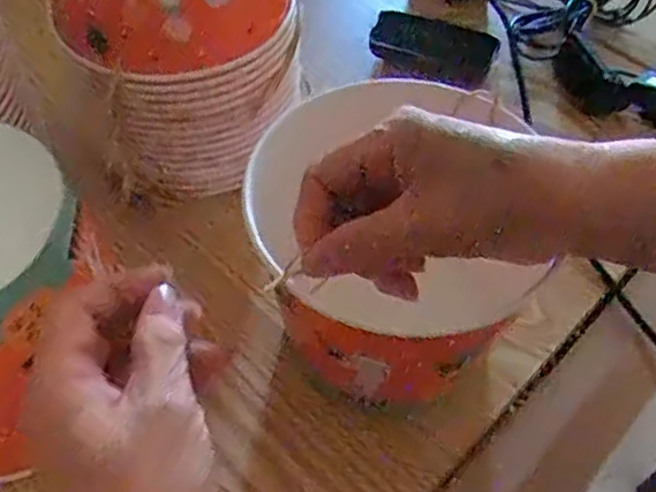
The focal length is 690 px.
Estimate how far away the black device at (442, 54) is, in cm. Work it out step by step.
Opposite edges: (369, 36), (492, 62)
True size ≈ 10.5 cm
Size in the image = √((492 - 369)² + (62 - 36)²) = 126 px
Distance = focal length · true size / size in the image = 690 · 10.5 / 126 = 57.5 cm
